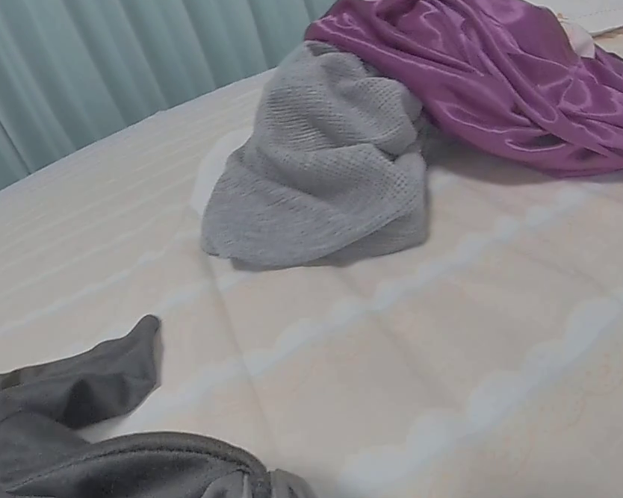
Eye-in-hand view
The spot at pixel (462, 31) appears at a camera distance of 237 millimeters.
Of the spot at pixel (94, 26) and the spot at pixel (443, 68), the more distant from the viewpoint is the spot at pixel (94, 26).
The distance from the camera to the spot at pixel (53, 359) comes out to 214 millimeters.
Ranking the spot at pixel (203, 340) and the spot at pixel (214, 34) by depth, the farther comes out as the spot at pixel (214, 34).
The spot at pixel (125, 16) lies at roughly 1113 millimeters from the camera.
